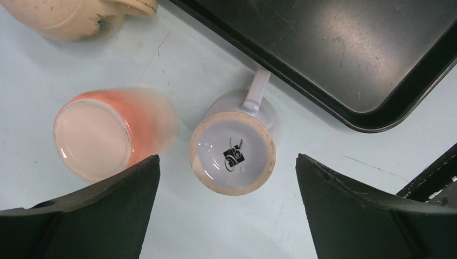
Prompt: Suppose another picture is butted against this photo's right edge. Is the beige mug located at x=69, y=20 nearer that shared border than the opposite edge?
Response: no

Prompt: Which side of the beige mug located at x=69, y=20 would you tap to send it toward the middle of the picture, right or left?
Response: left

